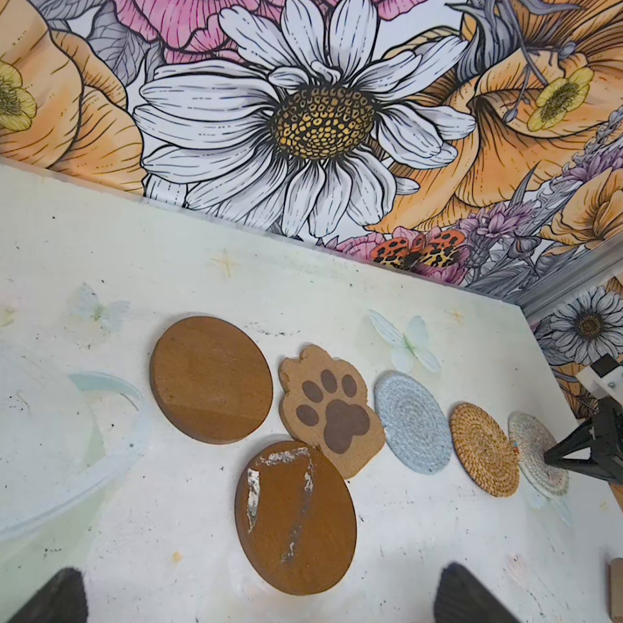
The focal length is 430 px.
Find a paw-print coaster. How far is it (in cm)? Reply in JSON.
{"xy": [328, 416], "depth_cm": 42.0}
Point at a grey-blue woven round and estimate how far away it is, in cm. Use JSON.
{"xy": [414, 418], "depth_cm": 47.8}
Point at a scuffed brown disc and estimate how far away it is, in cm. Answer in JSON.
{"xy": [294, 501], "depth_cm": 34.9}
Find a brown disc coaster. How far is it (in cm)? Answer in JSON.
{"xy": [483, 445], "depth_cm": 51.6}
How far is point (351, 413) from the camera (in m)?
0.436
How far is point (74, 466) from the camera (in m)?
0.290
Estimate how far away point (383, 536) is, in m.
0.393
